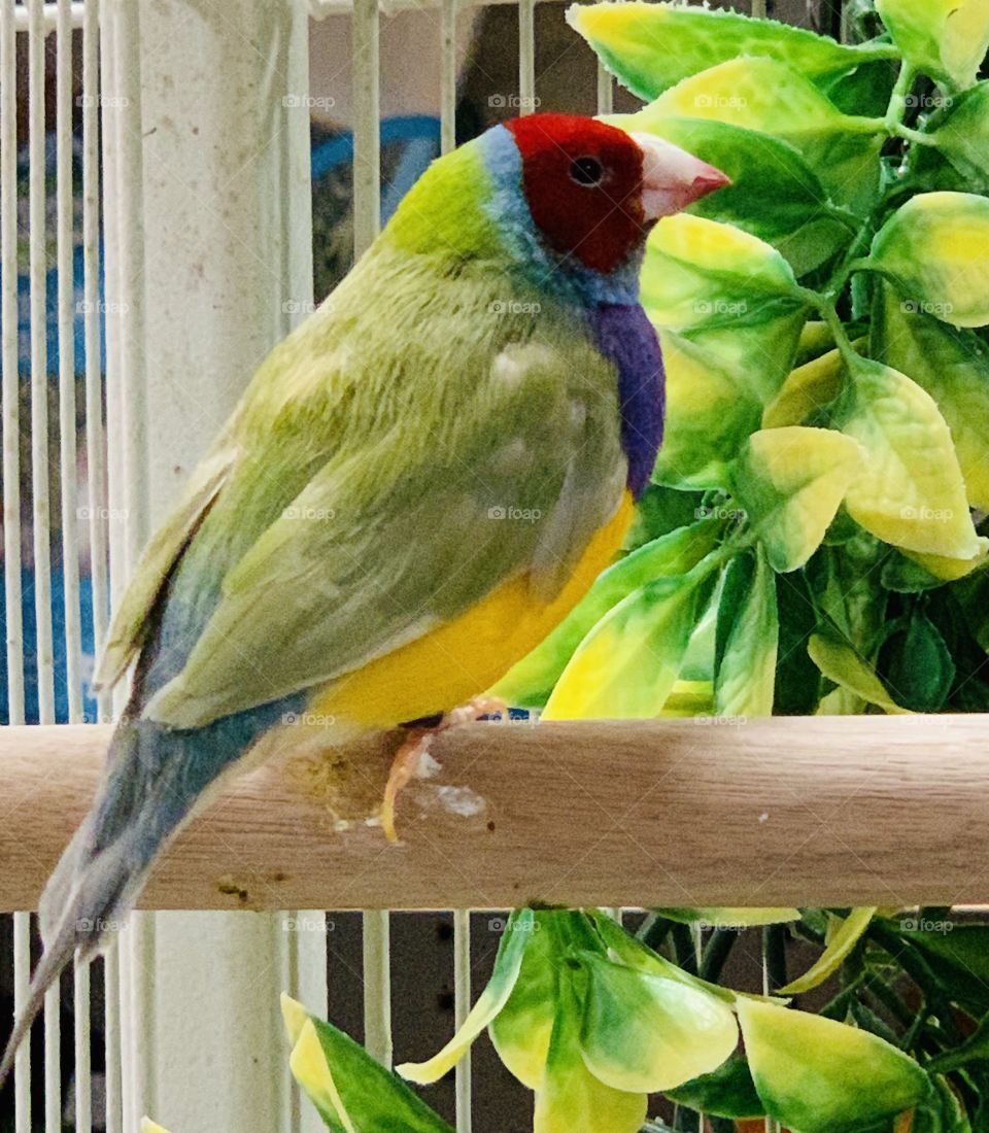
Input: In the real world, how wide is the yellow leaf at x=908, y=467?
Output: 1.5 centimeters.
Input: Estimate the distance between the camera and the yellow leaf at x=908, y=467.
1. 53.0 centimeters 2. 26.1 centimeters 3. 219.5 centimeters 4. 107.9 centimeters
Output: 2.
